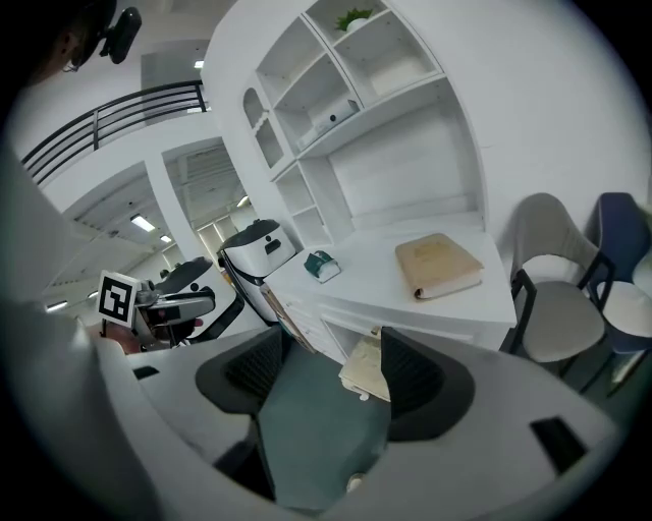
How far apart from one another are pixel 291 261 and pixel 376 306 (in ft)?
2.40

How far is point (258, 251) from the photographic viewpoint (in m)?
1.19

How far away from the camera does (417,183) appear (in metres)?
0.66

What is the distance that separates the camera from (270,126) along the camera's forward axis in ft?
2.24

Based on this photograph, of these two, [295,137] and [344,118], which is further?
[295,137]

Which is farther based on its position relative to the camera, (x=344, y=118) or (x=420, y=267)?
(x=344, y=118)

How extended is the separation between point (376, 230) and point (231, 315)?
1140mm

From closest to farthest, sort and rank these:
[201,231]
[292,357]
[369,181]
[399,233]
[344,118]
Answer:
[344,118] < [399,233] < [369,181] < [292,357] < [201,231]

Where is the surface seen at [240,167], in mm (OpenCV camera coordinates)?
(-1044, -1047, 1558)

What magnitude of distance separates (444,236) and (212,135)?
2.58 m

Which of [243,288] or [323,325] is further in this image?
[243,288]

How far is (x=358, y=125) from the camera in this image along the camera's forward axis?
1.744 ft

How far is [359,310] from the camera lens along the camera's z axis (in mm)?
423

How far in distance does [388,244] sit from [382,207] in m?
0.33

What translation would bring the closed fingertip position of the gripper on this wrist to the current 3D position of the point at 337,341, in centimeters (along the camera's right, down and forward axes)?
(5.7, 39.0, 61.3)

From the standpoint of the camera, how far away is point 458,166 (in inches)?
19.48

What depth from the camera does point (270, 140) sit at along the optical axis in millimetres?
744

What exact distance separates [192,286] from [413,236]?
1268mm

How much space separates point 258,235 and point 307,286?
838mm

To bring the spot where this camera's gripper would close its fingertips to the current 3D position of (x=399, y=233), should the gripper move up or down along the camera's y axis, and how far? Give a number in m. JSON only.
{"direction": "up", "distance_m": 0.148}

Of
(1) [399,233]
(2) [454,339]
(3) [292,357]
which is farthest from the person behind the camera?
(3) [292,357]

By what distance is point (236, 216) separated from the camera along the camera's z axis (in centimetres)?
648.1

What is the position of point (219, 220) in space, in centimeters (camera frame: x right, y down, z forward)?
(-491.9, -155.2, 605.8)

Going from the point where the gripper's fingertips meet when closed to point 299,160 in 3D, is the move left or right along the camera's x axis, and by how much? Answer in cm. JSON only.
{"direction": "left", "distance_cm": 14.3}

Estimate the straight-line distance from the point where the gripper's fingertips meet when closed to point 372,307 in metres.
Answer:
0.31

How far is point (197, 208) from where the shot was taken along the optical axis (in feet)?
12.79

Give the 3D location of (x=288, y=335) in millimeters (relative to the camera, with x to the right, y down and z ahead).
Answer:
(-366, 760, 1320)
